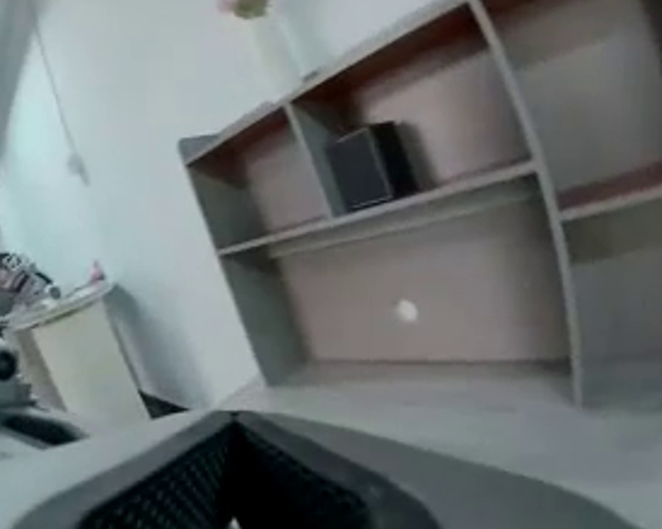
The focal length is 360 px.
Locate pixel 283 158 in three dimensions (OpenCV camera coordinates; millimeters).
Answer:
(-80, -190, 641)

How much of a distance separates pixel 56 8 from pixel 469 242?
1553 millimetres

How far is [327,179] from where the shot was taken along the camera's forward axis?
0.527 meters

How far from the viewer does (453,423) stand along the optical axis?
0.484 meters

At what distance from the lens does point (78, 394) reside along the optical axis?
102.8cm

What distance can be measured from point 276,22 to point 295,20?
0.036m

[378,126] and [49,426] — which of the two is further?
[378,126]

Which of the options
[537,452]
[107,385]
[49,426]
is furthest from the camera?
[107,385]

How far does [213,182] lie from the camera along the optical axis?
0.671 metres

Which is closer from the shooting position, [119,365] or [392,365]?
[392,365]

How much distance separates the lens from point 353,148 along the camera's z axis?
49.5 cm

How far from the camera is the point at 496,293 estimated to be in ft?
1.751

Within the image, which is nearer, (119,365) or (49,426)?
(49,426)

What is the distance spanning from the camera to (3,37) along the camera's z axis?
4.123ft

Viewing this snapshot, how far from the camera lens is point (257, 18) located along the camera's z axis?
1.721 feet

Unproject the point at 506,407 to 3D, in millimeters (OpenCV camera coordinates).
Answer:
(234, 186, 474)

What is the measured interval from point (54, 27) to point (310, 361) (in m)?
1.491

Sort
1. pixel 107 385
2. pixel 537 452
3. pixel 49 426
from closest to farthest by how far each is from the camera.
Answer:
1. pixel 49 426
2. pixel 537 452
3. pixel 107 385

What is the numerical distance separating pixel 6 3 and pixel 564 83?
7.701ft

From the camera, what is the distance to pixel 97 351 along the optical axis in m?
1.084

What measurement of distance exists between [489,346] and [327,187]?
34.4cm

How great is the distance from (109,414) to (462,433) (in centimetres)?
115.3

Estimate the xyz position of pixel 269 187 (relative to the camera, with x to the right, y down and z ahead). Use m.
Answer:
(-0.114, -0.146, 0.682)
